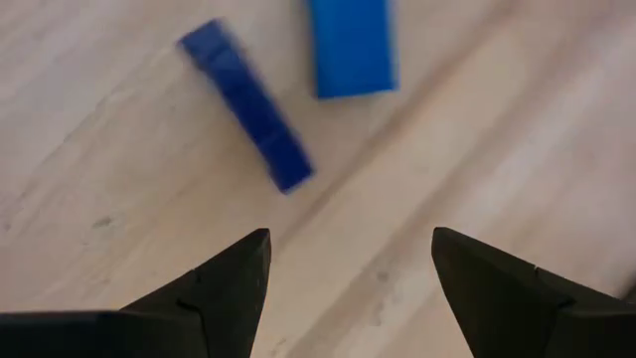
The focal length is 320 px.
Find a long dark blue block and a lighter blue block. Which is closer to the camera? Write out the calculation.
Long dark blue block: pixel (245, 104), depth ≈ 11.2 cm
Lighter blue block: pixel (353, 45), depth ≈ 13.5 cm
Depths: 11.2 < 13.5
Answer: long dark blue block
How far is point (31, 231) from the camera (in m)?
0.130
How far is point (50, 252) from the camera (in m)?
0.133
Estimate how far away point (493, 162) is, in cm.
19.0
